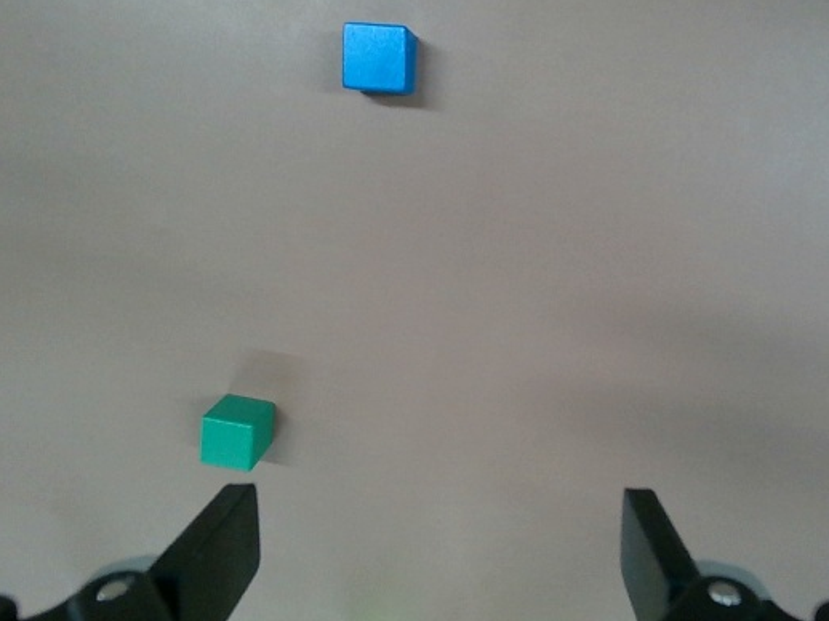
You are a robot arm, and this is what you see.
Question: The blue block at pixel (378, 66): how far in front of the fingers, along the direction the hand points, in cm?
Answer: About 34.3 cm.

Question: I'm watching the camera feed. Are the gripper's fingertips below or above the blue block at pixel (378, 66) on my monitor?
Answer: The gripper's fingertips appear below the blue block at pixel (378, 66) in the photo.

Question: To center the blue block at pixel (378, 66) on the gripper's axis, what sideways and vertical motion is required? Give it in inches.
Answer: It's 2.8 in left and 7.3 in up in the gripper's frame.

